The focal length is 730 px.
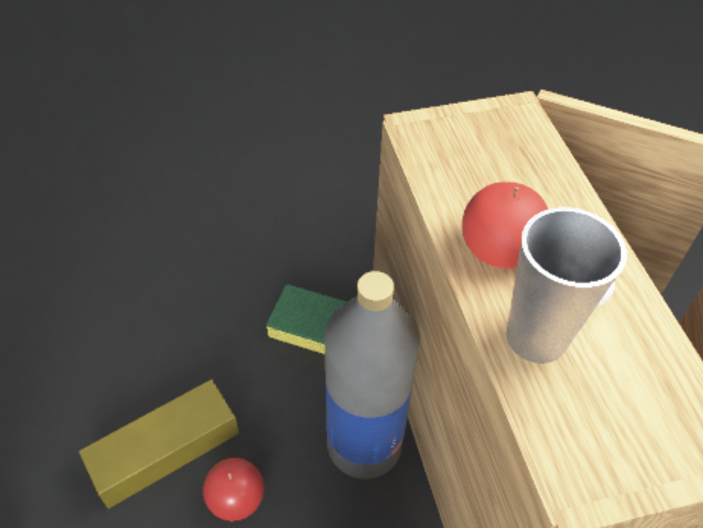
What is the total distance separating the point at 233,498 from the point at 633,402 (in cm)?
42.0

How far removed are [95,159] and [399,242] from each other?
61.4 cm

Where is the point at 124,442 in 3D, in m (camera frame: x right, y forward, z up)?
(-0.253, 0.802, -0.198)

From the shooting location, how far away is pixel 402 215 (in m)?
0.72

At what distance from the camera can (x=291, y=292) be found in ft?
3.11

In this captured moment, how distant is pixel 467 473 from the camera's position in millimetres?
661

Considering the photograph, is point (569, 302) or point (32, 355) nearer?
point (569, 302)

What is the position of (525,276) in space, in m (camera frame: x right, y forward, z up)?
(0.116, 0.489, -0.008)

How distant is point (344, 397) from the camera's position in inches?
27.16

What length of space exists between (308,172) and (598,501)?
741 mm

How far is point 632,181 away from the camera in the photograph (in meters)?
0.78

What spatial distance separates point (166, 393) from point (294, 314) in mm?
185

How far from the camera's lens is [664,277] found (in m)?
0.86

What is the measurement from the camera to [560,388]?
1.786 ft

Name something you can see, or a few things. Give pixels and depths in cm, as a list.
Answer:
- bottle (368,378): 64.5 cm
- sponge (302,317): 92.6 cm
- cup (554,300): 48.2 cm
- block (159,443): 80.1 cm

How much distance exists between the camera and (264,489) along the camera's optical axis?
0.82m
